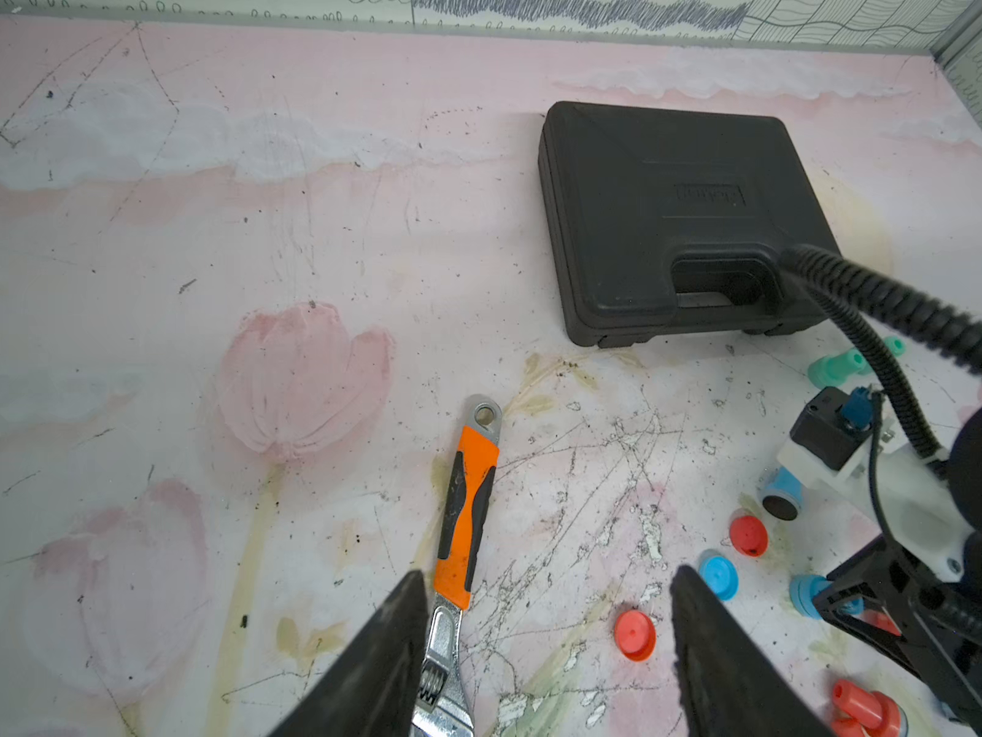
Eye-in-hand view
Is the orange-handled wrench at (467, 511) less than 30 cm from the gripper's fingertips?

Yes

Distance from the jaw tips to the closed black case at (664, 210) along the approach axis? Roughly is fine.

0.27 m

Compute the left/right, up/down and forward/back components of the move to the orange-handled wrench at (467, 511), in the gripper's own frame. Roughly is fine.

Left: 0.05 m, then down: 0.11 m, then forward: 0.13 m

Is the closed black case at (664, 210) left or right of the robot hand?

Right

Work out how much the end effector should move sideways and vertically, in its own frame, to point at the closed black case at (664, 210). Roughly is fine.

Right: 0.09 m, then up: 0.04 m

